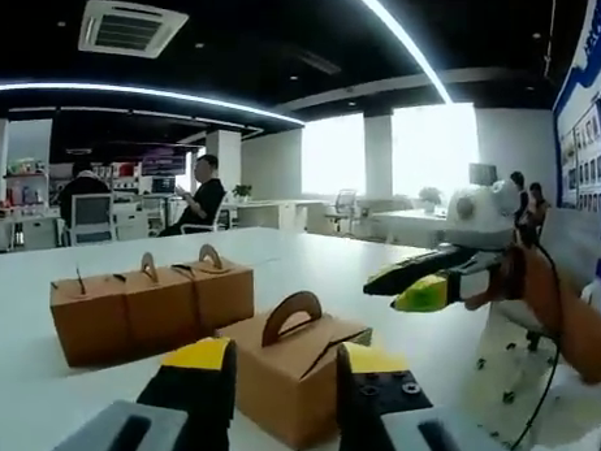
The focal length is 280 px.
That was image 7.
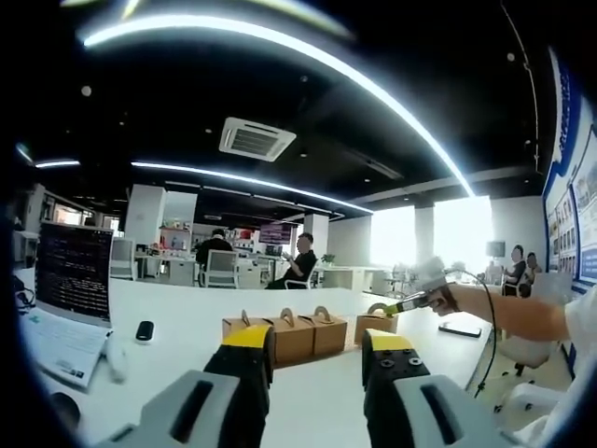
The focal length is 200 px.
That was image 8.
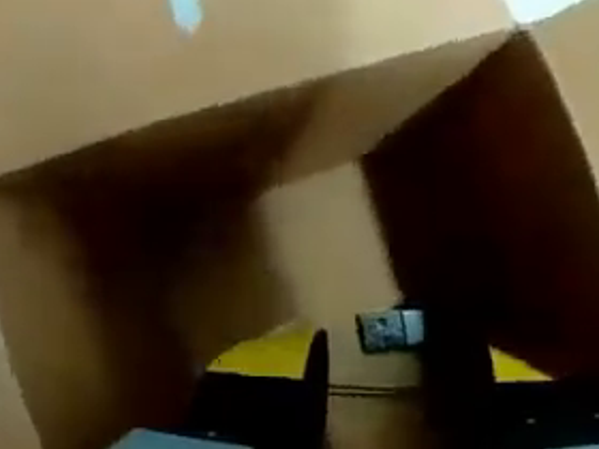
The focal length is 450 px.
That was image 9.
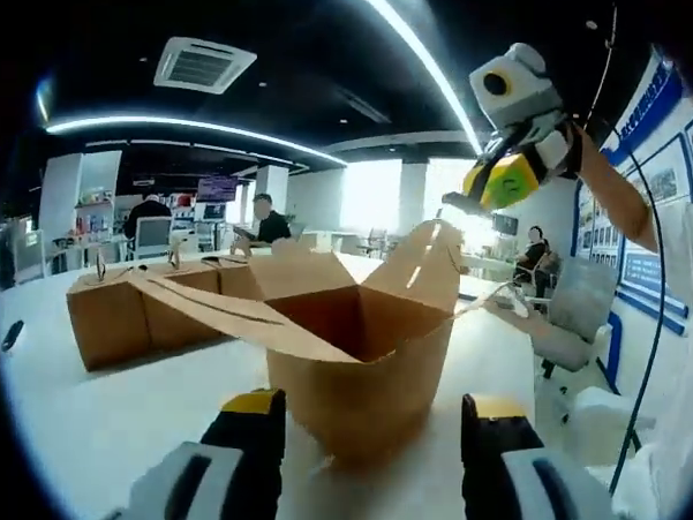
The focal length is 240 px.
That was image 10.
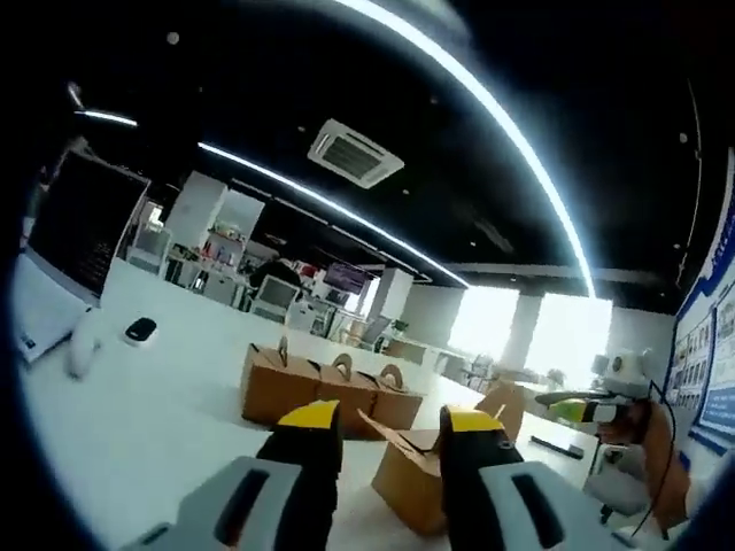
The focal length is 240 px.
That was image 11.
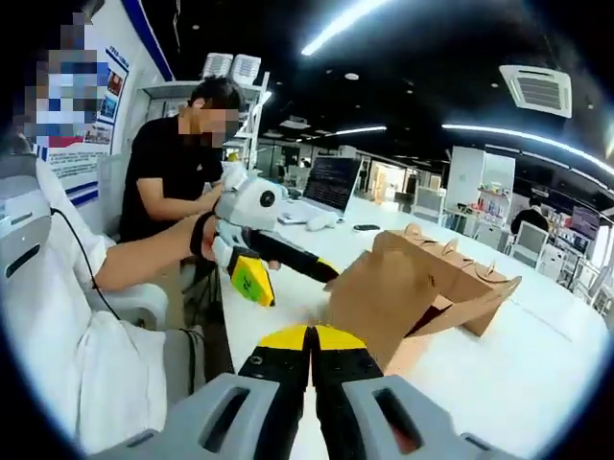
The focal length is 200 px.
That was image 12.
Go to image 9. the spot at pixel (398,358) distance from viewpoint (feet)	0.4
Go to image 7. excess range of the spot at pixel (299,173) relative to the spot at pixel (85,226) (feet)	11.3
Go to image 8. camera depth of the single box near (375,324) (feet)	1.5
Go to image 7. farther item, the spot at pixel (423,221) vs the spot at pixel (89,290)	spot at pixel (423,221)
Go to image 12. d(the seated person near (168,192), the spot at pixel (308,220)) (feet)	1.7
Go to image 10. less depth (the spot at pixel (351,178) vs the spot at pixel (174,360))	spot at pixel (174,360)
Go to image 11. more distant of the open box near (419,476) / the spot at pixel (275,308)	spot at pixel (275,308)
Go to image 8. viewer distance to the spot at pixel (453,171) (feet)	8.0
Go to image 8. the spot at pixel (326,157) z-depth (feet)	10.9
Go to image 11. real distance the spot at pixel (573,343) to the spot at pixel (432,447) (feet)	14.9
